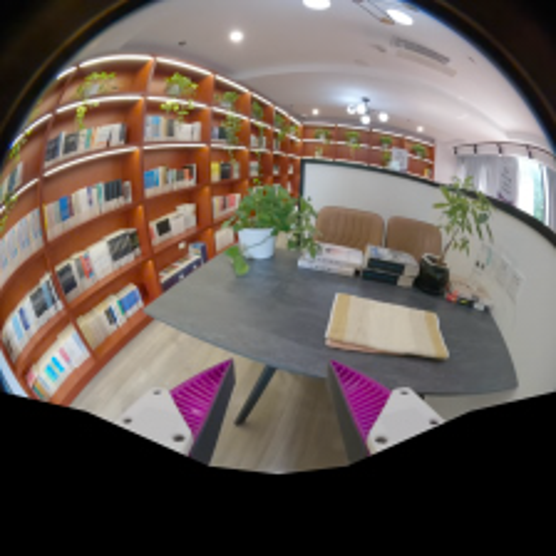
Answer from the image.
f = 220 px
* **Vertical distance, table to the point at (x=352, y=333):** 1.5cm
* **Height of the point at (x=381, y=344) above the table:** 1.6cm
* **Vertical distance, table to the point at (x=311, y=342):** 0.0cm
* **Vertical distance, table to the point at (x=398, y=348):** 1.7cm
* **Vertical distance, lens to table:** 36.6cm
